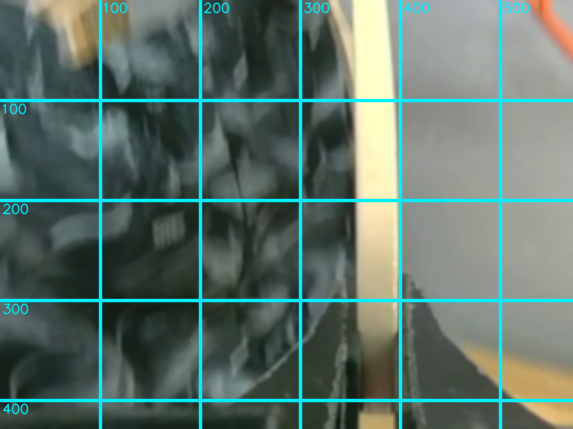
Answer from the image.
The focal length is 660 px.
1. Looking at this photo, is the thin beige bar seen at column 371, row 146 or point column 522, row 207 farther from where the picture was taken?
Point column 522, row 207 is deeper.
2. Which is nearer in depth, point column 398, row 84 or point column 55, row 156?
Looks like point column 55, row 156.
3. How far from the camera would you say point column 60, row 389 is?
About 15.0 inches.
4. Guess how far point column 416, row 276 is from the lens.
I'd say 29.9 inches.
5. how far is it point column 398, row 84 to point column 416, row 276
roughly 9.3 inches
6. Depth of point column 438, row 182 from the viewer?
About 26.5 inches.
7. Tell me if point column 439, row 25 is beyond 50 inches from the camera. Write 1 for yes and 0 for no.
0
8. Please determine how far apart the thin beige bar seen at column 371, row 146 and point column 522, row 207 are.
Estimated: 22.4 inches.
